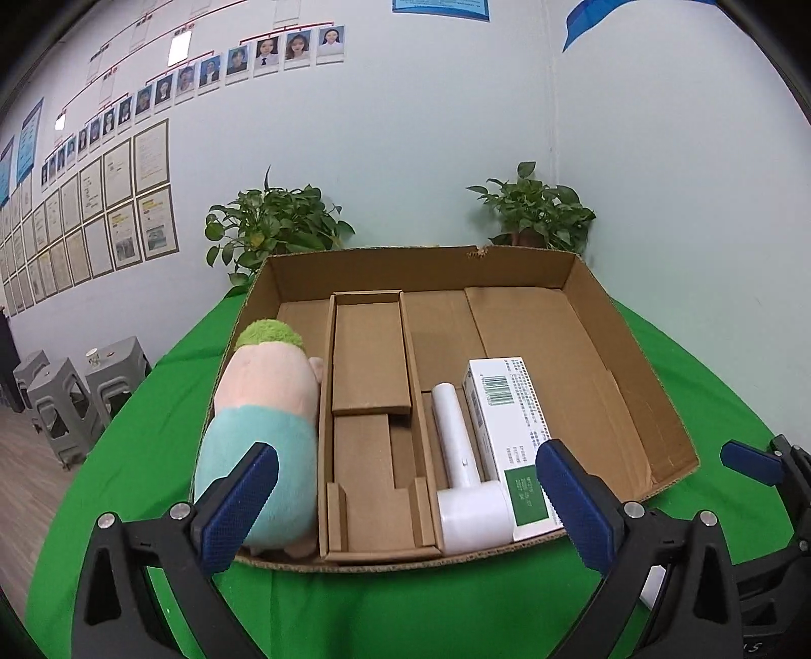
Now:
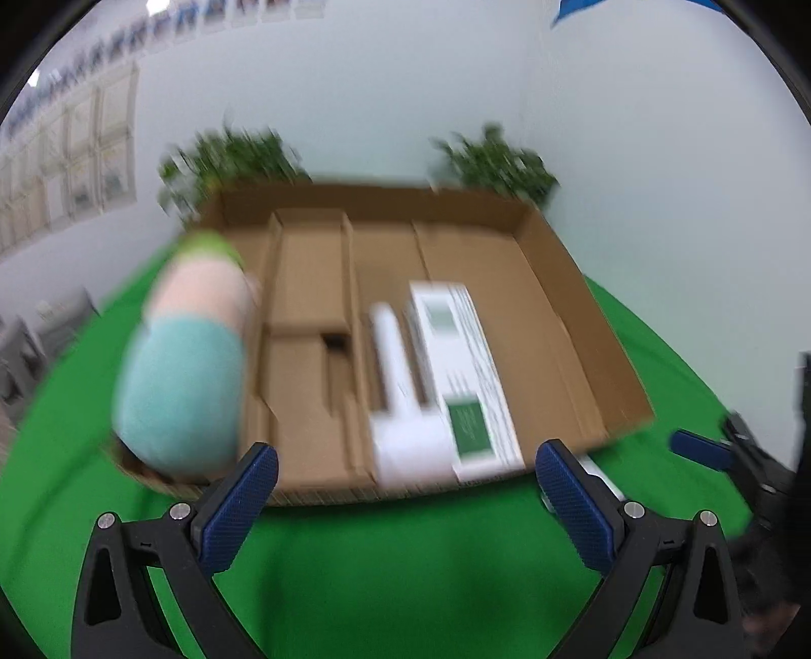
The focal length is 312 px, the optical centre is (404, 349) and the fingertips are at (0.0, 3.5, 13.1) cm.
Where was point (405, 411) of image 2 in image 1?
[467, 485]
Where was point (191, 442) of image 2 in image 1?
[273, 526]
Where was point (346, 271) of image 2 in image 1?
[404, 348]
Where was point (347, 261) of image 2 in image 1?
[404, 337]
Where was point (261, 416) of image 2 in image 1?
[335, 498]
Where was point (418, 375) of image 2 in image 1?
[478, 448]
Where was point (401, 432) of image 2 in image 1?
[464, 505]
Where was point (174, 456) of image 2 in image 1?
[257, 538]
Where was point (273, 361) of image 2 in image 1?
[339, 439]
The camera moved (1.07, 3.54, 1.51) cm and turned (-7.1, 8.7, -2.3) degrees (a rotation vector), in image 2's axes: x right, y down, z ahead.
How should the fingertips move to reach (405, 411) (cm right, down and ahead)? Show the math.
In image 1: (467, 485)
Lens distortion: too large to triangulate
Estimated depth ≈ 23.7 cm
Right of the camera = (x - centre x) * depth / focal length = (405 - 404) * 23.7 / 312 = 0.1 cm
Down from the camera = (y - centre y) * depth / focal length = (411 - 349) * 23.7 / 312 = 4.7 cm
Offset = (right, down, depth) - fingertips = (0.1, 4.7, 23.7) - (0.0, 3.5, 13.1) = (0.1, 1.2, 10.6) cm
Between the fingers? no
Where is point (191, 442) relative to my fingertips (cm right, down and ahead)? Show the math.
In image 1: (273, 526)
Lens distortion: too large to triangulate
Estimated depth ≈ 14.5 cm
Right of the camera ≈ -12.5 cm
Down from the camera ≈ 5.4 cm
Offset = (right, down, depth) - fingertips = (-12.5, 5.4, 14.5) - (0.0, 3.5, 13.1) = (-12.5, 1.9, 1.4) cm
Between the fingers? no
